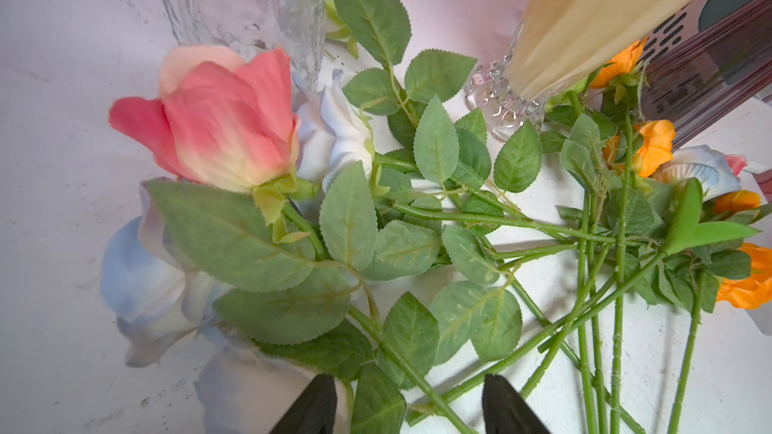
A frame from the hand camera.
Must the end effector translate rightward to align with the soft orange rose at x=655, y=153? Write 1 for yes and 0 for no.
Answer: 1
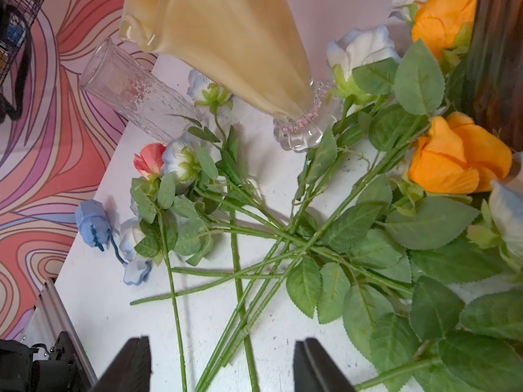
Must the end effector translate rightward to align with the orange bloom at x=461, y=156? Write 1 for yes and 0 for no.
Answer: 1
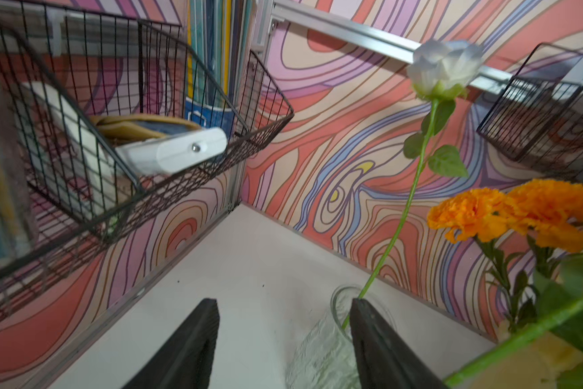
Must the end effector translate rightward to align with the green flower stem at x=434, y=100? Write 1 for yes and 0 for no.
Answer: 1
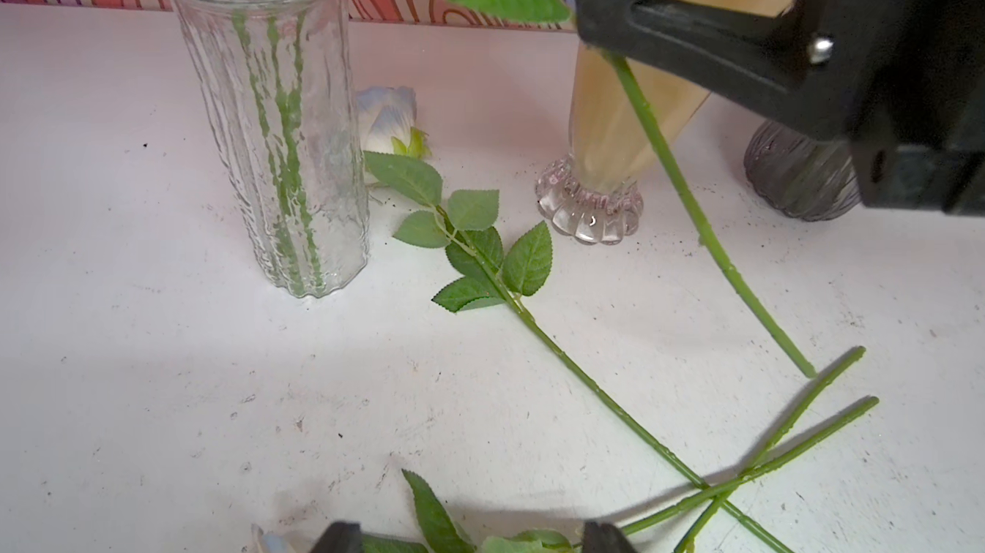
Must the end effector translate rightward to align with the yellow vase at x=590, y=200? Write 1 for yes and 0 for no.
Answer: 1
